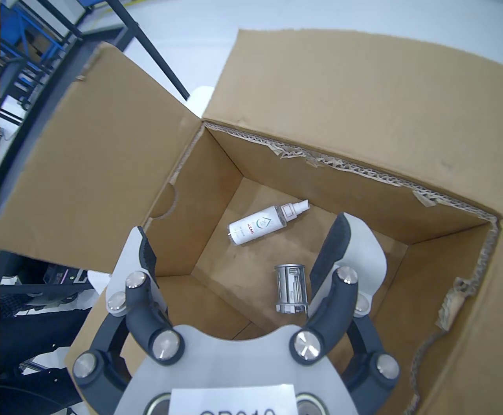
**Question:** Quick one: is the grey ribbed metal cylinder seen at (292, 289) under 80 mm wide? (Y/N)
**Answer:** Y

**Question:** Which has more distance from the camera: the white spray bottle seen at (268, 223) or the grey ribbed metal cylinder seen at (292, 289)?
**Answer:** white spray bottle

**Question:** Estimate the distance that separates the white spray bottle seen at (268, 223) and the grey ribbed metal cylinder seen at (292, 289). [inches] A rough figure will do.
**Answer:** 4

